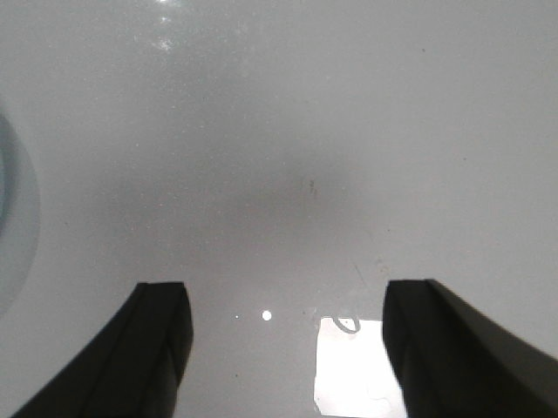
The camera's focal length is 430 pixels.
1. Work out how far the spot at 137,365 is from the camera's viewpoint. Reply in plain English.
In camera coordinates, the spot at 137,365 has a depth of 0.080 m.
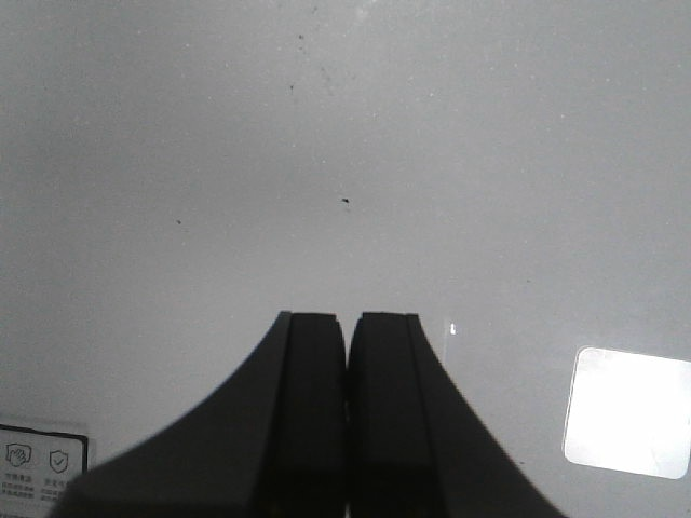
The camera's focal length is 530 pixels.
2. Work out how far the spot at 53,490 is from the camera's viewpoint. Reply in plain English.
In camera coordinates, the spot at 53,490 has a depth of 0.243 m.
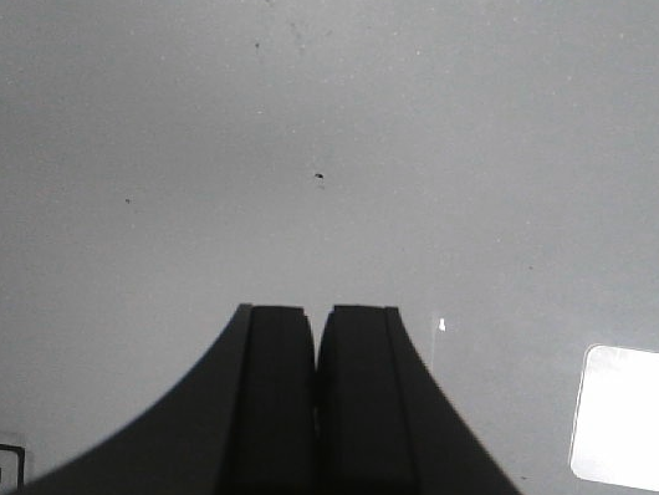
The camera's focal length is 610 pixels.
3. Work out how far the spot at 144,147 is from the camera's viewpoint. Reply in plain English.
In camera coordinates, the spot at 144,147 has a depth of 0.227 m.
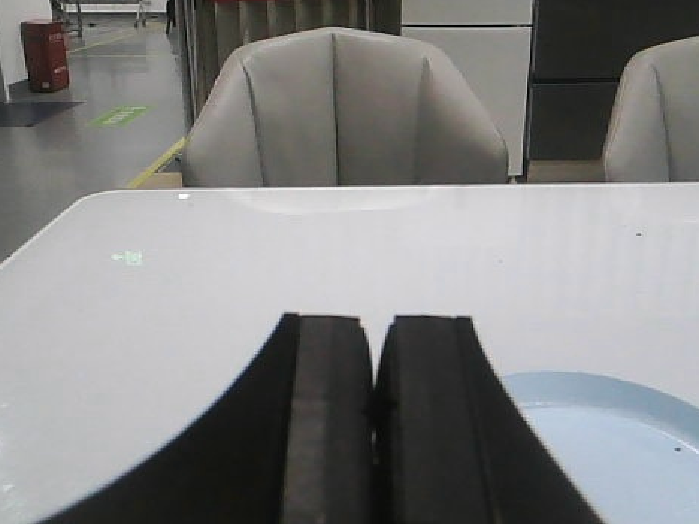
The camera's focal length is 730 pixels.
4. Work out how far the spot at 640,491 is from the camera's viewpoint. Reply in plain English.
In camera coordinates, the spot at 640,491 has a depth of 0.393 m.
